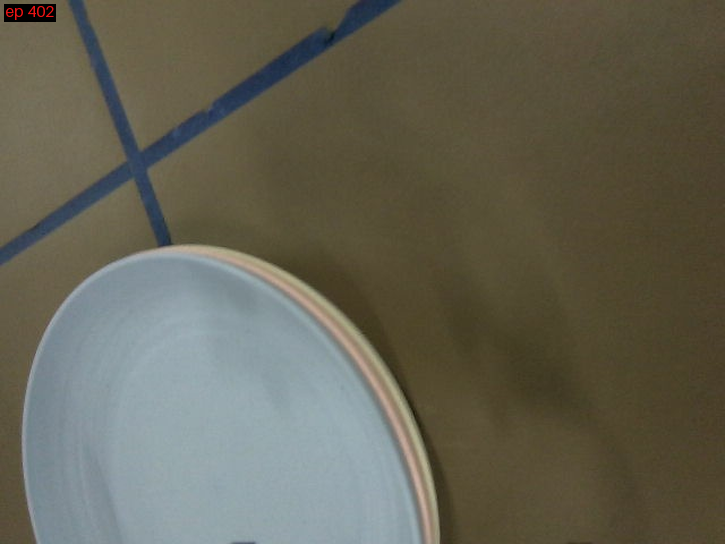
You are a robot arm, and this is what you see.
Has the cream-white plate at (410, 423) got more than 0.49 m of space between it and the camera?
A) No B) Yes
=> A)
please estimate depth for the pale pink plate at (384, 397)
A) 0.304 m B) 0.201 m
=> B)
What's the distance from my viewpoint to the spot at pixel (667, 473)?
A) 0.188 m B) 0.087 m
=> A)
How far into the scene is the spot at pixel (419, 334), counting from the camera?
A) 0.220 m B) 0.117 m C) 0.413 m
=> A)
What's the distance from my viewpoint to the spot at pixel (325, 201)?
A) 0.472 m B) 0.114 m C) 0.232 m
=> C)
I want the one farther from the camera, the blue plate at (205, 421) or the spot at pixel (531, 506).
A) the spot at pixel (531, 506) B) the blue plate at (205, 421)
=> B)
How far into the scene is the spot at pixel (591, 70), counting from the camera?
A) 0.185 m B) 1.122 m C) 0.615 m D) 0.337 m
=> A)
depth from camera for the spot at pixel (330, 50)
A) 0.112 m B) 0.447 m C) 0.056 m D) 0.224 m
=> D)
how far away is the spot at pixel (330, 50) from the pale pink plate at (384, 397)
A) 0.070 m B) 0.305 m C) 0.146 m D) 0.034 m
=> C)
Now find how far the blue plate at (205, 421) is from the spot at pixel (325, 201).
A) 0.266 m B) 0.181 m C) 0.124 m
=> C)
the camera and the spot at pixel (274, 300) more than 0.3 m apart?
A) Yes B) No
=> B)
